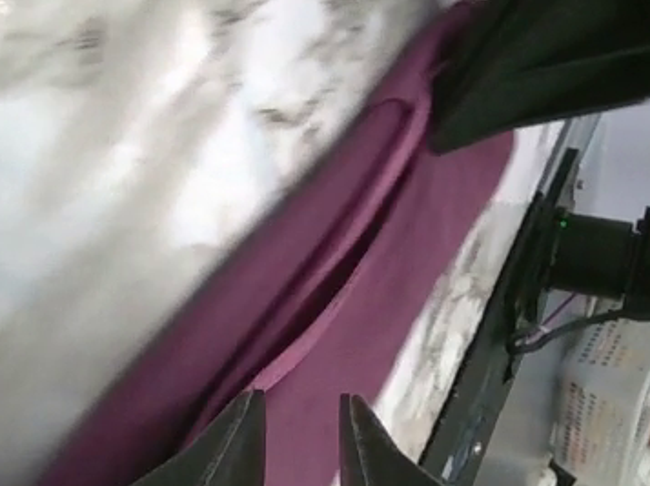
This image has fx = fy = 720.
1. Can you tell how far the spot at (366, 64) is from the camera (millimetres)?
227 mm
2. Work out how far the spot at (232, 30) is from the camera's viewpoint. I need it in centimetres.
16.2 cm
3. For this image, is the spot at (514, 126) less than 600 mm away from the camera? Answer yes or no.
Yes
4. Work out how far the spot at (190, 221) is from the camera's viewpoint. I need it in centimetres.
15.9 cm
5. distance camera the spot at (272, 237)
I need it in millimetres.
185 mm
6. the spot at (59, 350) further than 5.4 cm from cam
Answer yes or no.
Yes
